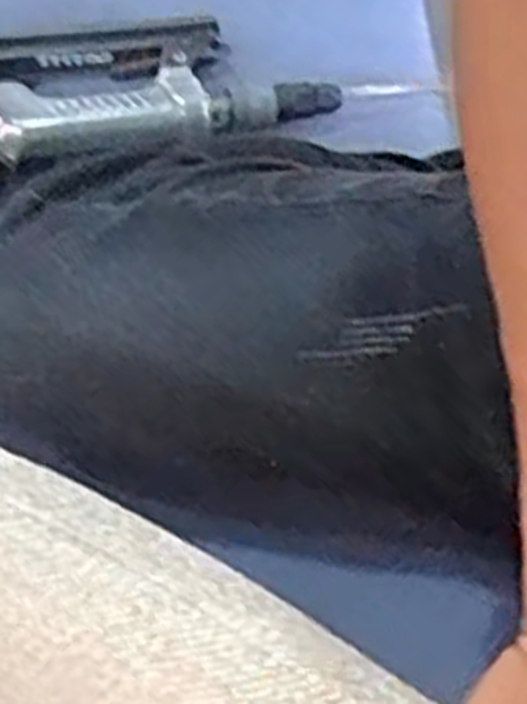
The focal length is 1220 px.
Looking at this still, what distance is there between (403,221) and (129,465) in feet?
0.506

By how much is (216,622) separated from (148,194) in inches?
9.81

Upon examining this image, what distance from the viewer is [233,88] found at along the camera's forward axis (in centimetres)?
73.1

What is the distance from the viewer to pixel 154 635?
33.2 centimetres

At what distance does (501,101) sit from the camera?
1.161 ft

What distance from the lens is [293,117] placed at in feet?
2.410

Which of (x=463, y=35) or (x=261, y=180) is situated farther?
(x=261, y=180)

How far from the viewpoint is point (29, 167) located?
68.0 cm

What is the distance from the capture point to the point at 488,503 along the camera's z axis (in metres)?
0.562

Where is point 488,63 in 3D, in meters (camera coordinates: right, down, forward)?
(0.067, -0.086, 0.359)

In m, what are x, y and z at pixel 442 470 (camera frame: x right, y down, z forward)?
(0.080, 0.052, 0.553)

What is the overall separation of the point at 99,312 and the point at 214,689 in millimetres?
227

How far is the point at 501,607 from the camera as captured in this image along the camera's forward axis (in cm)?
57.2

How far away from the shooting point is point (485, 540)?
566 millimetres

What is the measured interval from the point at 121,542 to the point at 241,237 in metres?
0.204

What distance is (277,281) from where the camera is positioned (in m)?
0.512

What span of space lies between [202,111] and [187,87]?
0.020 meters

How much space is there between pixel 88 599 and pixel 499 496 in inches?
10.77

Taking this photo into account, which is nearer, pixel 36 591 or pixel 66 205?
pixel 36 591

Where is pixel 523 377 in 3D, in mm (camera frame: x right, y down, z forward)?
(73, 7, 346)
